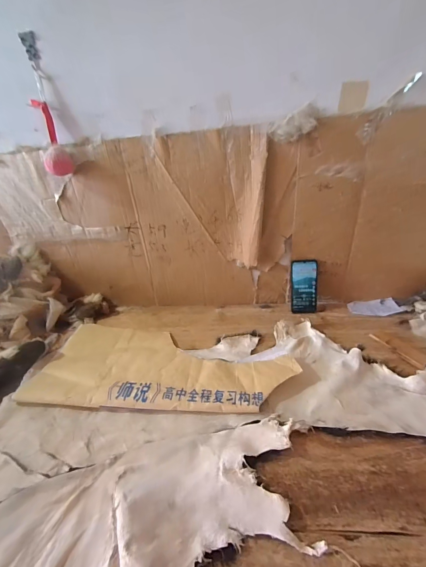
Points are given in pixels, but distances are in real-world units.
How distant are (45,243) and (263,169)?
2.217 feet

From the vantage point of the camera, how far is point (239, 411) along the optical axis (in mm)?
544

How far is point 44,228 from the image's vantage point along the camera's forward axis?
2.699ft

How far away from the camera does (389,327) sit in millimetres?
743

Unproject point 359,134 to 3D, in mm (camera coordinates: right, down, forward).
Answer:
(341, -349, 642)

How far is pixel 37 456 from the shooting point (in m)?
0.49

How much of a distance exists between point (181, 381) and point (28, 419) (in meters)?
0.32

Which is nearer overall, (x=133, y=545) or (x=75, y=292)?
(x=133, y=545)

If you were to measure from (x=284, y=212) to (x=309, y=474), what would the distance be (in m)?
0.59

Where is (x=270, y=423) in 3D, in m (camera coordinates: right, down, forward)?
(0.109, 0.267, 0.523)

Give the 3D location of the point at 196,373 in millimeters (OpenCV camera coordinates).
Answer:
(-38, 208, 632)

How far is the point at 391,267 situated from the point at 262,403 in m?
0.56

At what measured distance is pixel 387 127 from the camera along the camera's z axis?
0.63 metres

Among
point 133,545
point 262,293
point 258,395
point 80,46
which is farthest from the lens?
point 262,293

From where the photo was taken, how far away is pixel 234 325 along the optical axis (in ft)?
2.66

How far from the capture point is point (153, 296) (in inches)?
36.65

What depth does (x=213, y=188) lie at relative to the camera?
0.74 metres

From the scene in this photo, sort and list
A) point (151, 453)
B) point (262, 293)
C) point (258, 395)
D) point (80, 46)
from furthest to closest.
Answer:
point (262, 293), point (80, 46), point (258, 395), point (151, 453)

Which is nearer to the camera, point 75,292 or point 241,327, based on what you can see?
point 241,327

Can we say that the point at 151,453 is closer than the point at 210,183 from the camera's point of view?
Yes

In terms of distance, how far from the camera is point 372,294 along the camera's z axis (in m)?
0.83

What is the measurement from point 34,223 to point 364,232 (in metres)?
0.95

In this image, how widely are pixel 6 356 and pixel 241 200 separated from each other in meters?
0.70
